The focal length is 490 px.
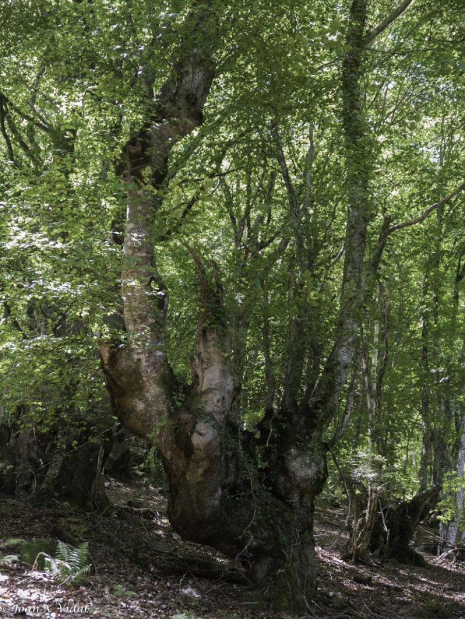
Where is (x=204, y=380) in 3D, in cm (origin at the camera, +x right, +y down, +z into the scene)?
(-40, 103, 711)

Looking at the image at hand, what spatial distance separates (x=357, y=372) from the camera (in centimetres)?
982

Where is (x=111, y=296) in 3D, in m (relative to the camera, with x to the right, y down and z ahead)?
(-1.60, -0.17, 6.47)

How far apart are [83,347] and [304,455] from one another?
3605mm

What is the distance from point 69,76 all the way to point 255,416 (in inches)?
303

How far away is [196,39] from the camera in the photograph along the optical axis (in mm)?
7016

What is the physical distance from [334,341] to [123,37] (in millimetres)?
5599

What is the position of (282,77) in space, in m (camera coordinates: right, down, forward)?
(0.77, -3.57, 7.56)

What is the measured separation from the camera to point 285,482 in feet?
24.1

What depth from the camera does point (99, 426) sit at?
27.7 feet

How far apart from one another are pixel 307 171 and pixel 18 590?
7.86m

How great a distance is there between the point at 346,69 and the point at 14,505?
371 inches

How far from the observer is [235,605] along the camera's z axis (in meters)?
5.96

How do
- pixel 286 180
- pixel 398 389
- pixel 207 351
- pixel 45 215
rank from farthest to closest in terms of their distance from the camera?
1. pixel 398 389
2. pixel 286 180
3. pixel 207 351
4. pixel 45 215

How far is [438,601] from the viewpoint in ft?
30.1

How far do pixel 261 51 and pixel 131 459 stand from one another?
1239 cm

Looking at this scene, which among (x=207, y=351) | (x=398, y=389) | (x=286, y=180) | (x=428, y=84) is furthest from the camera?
(x=398, y=389)

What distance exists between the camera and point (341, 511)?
62.8 feet

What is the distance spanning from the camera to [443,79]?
9.88m

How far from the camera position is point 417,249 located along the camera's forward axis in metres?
13.2

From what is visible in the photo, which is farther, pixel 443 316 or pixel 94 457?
pixel 443 316

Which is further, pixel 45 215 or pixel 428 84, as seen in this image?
pixel 428 84

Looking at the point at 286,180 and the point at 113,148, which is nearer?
the point at 113,148
